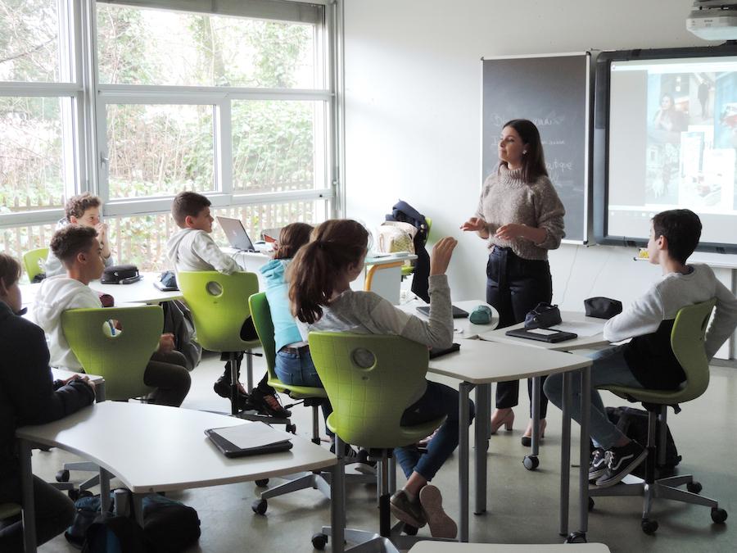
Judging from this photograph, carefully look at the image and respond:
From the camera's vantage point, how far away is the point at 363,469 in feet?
12.6

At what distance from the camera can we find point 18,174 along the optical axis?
5527 millimetres

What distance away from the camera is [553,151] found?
243 inches

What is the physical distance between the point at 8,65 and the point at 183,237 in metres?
1.74

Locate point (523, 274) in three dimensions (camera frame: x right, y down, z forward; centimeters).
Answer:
(71, -1, 414)

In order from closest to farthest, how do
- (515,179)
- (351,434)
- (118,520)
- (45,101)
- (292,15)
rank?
(118,520)
(351,434)
(515,179)
(45,101)
(292,15)

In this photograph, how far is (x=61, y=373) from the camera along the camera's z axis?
3.03 meters

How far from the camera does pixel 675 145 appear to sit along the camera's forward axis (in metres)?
5.81

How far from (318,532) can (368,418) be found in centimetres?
68

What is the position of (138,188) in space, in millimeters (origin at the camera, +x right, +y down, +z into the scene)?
(-1568, -604, 6203)

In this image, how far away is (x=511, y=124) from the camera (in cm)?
414

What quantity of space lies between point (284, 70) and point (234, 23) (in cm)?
59

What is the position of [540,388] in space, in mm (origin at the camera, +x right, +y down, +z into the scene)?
(796, 518, 4199)

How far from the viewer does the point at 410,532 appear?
329cm

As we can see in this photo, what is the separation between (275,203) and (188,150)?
3.10 ft

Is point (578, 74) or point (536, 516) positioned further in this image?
point (578, 74)

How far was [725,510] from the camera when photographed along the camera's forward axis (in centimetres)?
345

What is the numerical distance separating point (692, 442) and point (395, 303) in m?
2.07

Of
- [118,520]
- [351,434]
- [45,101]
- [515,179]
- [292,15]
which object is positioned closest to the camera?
[118,520]

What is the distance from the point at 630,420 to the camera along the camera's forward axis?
391 cm

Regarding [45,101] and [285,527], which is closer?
[285,527]

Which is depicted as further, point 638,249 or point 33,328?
point 638,249

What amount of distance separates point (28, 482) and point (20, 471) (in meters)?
0.04
